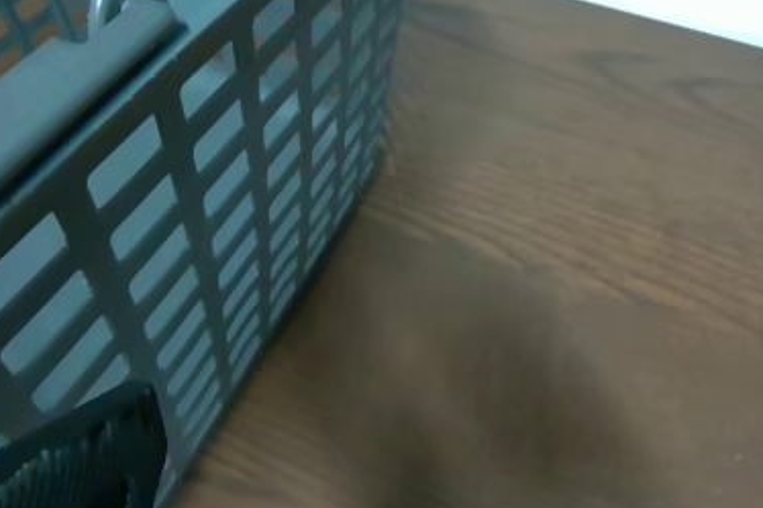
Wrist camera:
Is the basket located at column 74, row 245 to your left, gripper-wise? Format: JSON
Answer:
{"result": true}
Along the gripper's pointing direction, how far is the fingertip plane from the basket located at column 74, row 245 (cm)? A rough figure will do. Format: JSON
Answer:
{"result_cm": 6}
